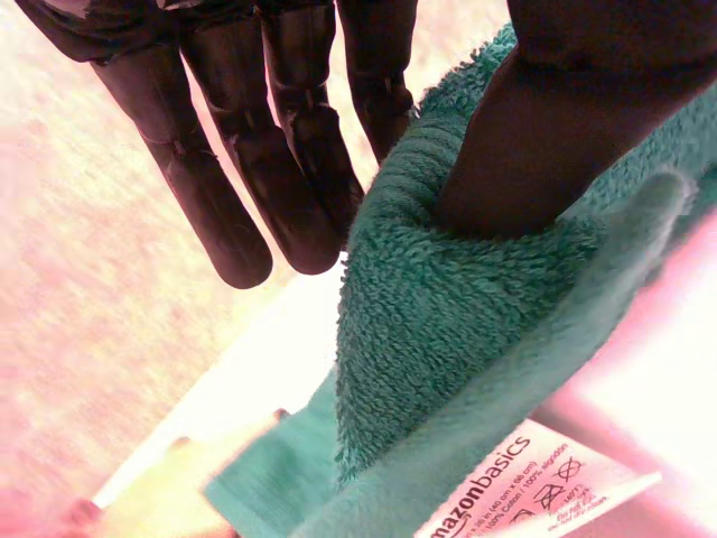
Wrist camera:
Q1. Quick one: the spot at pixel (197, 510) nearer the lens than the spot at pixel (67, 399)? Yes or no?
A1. yes

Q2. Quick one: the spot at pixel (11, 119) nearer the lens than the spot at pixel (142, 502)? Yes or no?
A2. no

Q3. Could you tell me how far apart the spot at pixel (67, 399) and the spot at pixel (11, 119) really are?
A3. 38.7 cm

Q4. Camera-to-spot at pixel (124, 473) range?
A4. 63.1 cm

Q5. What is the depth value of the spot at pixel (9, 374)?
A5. 59.0 cm

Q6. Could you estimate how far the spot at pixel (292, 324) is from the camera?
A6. 56.8 cm

